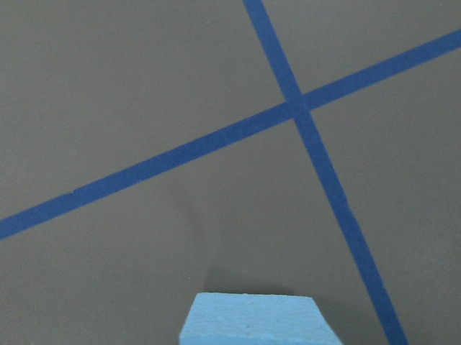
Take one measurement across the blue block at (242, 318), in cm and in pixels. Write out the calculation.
Actual span: about 6.4 cm
Edges: (186, 318), (323, 318)
Span in pixels = 323 - 186 = 137 px
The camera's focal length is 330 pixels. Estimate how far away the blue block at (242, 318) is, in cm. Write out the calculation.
Depth = focal length * actual span / span in pixels = 330 * 6.4 / 137 = 15.4 cm
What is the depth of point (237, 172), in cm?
19.4
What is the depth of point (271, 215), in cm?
19.4
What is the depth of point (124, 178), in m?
0.191
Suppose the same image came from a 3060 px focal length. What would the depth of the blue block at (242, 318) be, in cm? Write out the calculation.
Depth = focal length * actual span / span in pixels = 3060 * 6.4 / 137 = 142.9 cm
